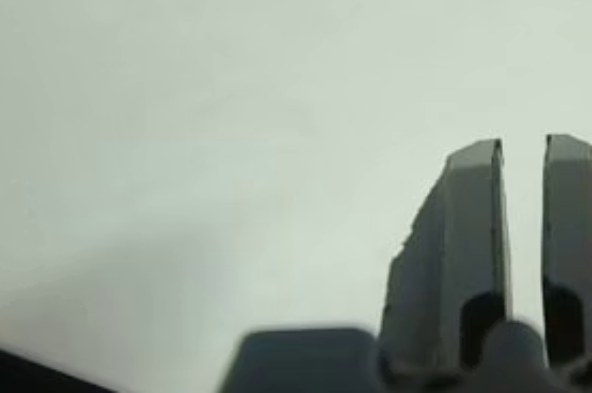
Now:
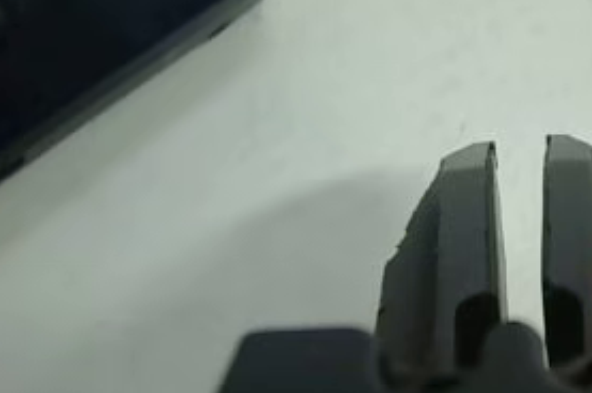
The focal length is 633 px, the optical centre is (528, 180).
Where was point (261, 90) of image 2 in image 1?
out of view
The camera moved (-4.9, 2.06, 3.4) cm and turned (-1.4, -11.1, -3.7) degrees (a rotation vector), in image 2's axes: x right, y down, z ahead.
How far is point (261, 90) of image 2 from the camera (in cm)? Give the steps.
Match in image 1: out of view, so can't triangulate
Estimated depth ≈ 12.9 cm
